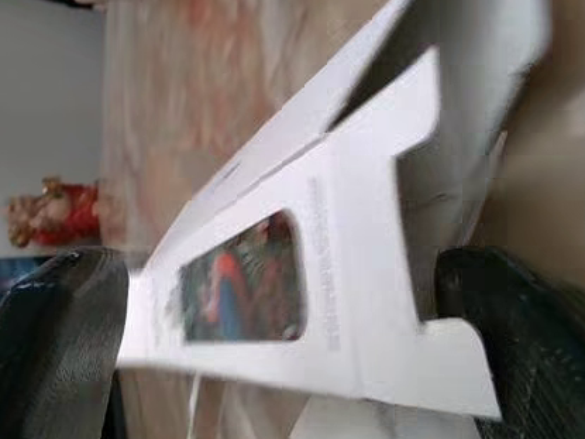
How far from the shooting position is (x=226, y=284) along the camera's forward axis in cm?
18.0

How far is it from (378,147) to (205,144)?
0.251 metres

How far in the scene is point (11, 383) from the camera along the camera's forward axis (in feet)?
0.193

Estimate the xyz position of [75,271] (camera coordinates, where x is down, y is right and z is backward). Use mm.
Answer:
(8, -32, -81)

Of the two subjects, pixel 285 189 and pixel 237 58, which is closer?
pixel 285 189

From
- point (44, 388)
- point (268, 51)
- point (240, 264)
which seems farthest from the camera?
point (268, 51)

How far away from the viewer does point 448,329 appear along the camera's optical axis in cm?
8.7

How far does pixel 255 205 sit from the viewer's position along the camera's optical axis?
0.156 m

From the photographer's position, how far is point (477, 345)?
83mm

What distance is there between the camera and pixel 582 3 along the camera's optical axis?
0.347 ft

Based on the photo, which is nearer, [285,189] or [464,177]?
[464,177]

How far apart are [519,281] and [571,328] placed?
0.011 m

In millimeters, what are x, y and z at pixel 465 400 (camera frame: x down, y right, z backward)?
(26, 24, -84)

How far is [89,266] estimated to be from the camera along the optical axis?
86 millimetres

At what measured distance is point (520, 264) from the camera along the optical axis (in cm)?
8.5

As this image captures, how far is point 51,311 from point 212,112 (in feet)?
0.878

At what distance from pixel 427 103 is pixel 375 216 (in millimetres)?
21

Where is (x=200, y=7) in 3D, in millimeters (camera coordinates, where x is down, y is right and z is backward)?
(-128, -56, -343)

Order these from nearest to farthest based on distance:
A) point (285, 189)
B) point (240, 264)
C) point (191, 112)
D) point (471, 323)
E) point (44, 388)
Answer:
point (44, 388) → point (471, 323) → point (285, 189) → point (240, 264) → point (191, 112)

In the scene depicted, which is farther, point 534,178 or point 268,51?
point 268,51

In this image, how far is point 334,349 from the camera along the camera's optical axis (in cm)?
11.4

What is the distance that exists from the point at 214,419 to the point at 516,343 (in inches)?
10.94

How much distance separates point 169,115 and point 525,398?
39.2cm
